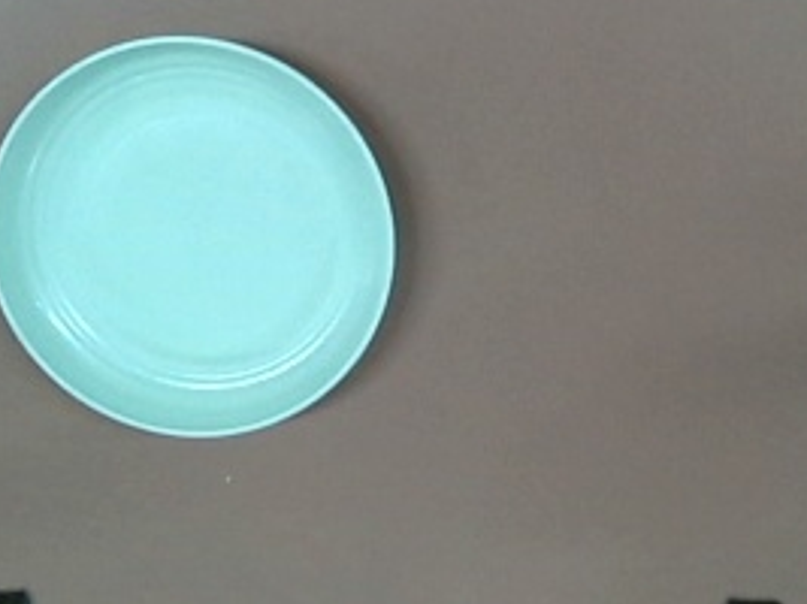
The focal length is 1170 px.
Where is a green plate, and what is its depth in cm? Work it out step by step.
Pixel: (191, 234)
Opposite edges: (190, 37), (190, 436)
Apparent span = 436 − 37 = 399 px
Physical span ≈ 19.8 cm
Depth = focal length × physical span ÷ apparent span = 1170 × 19.8 ÷ 399 = 58.1 cm
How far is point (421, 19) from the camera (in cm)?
56.0
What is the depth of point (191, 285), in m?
0.587
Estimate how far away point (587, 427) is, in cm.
60.2
